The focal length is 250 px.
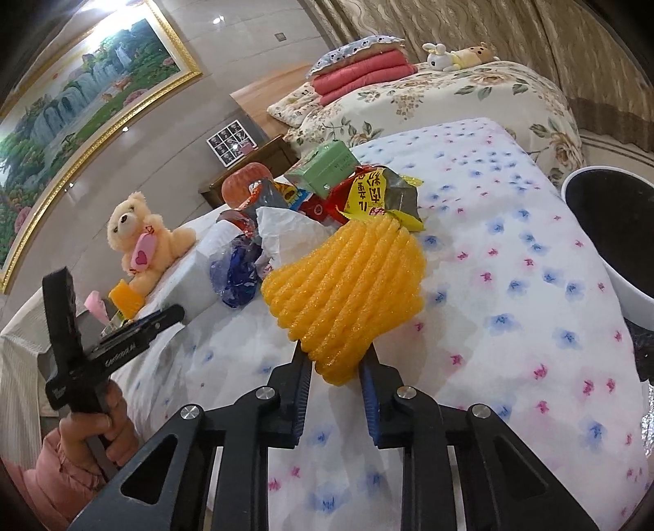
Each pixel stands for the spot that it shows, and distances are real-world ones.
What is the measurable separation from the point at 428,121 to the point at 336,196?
2.698 ft

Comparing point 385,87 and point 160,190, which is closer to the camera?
point 385,87

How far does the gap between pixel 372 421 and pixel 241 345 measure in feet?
0.481

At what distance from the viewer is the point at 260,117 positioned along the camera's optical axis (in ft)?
4.402

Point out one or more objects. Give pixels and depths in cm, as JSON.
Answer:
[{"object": "flowered tabletop", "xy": [511, 286], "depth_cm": 11.7}]

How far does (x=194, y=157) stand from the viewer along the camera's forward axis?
132.6cm

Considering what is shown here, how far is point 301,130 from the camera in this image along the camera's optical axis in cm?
125.3

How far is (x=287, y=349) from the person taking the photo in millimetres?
165

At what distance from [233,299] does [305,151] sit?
1.323m

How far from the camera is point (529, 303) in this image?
0.105 m

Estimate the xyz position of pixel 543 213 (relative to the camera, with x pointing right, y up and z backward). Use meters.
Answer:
(0.155, 0.049, -0.132)

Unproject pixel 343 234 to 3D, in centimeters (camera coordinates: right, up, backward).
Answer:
(0.5, 2.2, -11.6)

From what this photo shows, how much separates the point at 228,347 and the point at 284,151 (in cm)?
139.4

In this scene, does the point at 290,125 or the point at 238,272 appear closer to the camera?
the point at 238,272

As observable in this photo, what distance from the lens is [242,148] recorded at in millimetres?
1285

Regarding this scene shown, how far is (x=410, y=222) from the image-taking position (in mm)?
166

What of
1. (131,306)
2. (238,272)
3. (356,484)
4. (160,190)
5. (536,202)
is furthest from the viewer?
(160,190)

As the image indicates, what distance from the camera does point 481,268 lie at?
135 millimetres
